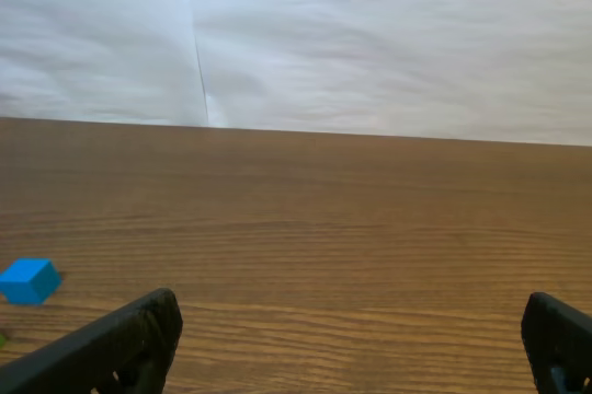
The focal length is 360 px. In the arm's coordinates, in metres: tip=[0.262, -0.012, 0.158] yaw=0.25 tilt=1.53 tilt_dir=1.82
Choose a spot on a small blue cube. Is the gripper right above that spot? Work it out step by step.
Small blue cube: pixel (30, 279)
Where the gripper would land: below the picture
Gap right in the picture ≈ -0.256 m
Gap up in the picture ≈ 0.140 m
Picture right, in the arm's axes = (cos(yaw), sin(yaw)) = (cos(0.25), sin(0.25)) = (0.969, 0.247)
Picture up, in the arm's axes = (-sin(yaw), cos(yaw)) = (-0.247, 0.969)
Move = gap right × picture right + gap up × picture up = -0.256 × (0.969, 0.247) + 0.140 × (-0.247, 0.969) = (-0.283, 0.072) m
Goal = tip + move = (0.262, -0.012) + (-0.283, 0.072) = (-0.021, 0.060) m
Length of the move = √((-0.283)² + 0.072²) = 0.292 m
Lined up (within 0.02 m)? 0.292 ≥ 0.02, so no
